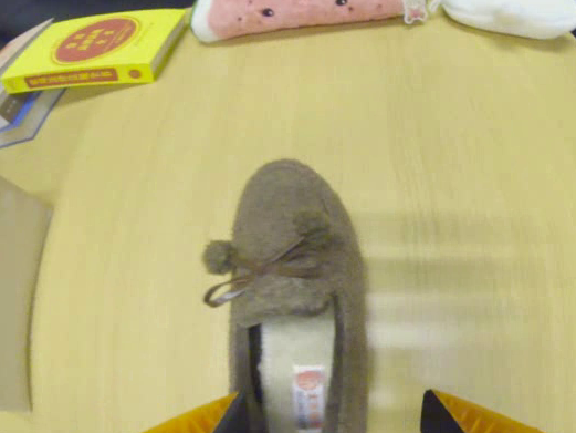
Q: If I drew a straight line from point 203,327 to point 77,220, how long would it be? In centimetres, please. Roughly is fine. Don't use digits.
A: twenty centimetres
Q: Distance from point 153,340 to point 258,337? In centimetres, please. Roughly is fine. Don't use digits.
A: twelve centimetres
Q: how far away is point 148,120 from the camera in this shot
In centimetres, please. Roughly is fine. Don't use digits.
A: thirty-eight centimetres
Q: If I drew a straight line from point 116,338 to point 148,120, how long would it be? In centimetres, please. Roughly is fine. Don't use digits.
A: twenty-seven centimetres
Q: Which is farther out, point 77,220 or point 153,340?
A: point 77,220
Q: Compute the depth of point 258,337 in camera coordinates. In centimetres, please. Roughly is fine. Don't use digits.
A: eighteen centimetres
